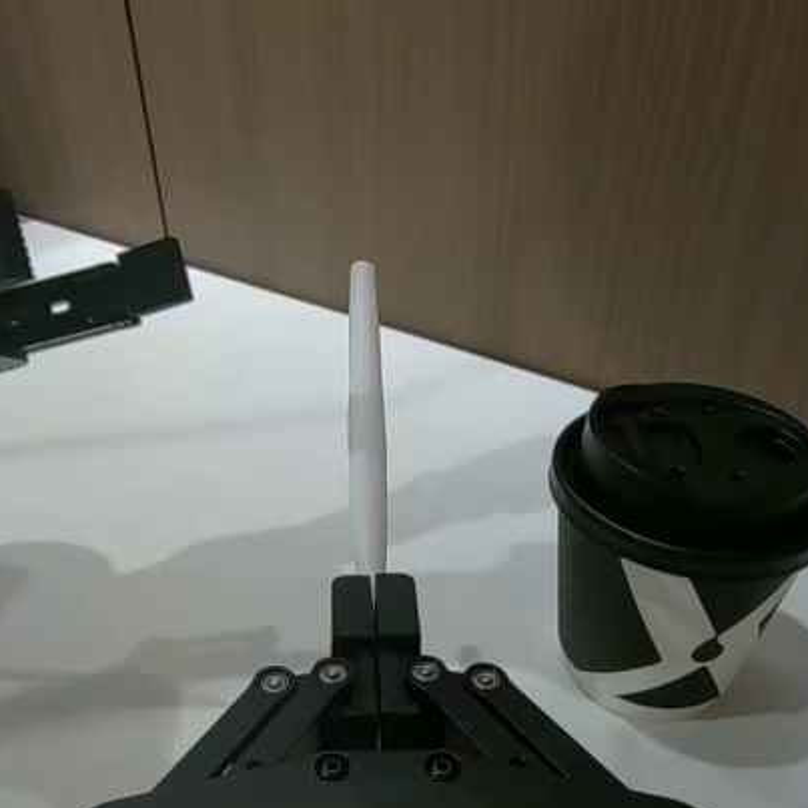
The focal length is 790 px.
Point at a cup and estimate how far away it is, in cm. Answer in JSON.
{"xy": [698, 496], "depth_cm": 23.7}
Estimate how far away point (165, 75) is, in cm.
58.8
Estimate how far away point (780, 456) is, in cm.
25.2
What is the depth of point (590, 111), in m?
0.41
